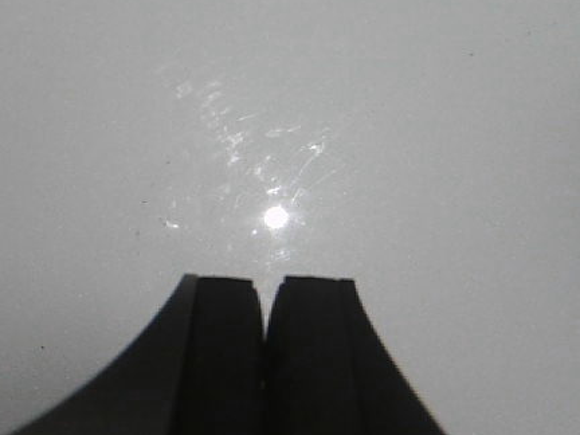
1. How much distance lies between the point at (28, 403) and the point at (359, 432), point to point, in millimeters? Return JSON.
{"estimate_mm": 288}
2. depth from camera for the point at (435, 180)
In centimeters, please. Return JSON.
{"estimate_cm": 36.6}
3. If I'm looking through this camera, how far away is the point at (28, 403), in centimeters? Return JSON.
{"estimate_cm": 32.4}
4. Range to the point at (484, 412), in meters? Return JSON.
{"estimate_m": 0.303}
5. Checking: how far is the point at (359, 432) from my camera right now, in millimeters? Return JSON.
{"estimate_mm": 79}
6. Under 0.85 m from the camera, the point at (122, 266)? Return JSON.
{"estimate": true}
